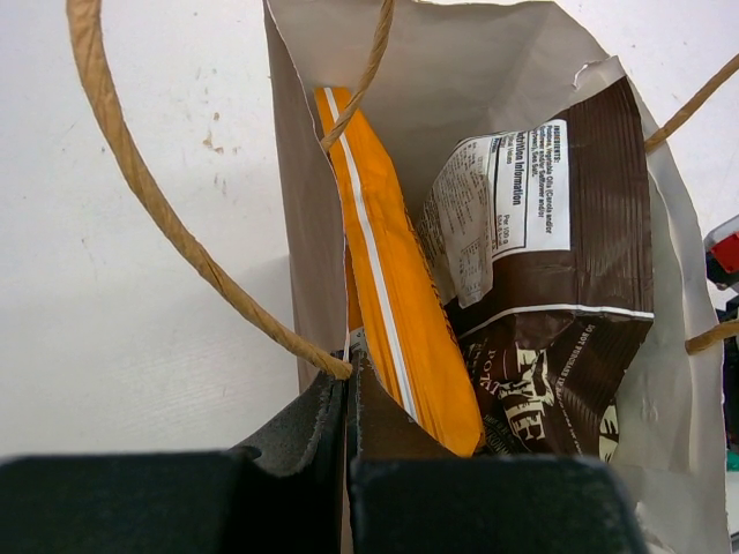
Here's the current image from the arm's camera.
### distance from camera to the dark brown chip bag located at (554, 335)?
16.0 centimetres

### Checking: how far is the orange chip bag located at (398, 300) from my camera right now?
15.3 centimetres

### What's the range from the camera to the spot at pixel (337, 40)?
18.0 centimetres

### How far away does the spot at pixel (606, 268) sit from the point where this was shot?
15.9 centimetres

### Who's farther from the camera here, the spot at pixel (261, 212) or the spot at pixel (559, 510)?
the spot at pixel (261, 212)

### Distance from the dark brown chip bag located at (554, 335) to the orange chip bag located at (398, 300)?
5.8 centimetres

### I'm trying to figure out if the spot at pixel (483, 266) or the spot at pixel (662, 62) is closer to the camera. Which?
the spot at pixel (483, 266)

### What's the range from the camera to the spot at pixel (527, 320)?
16.1 centimetres

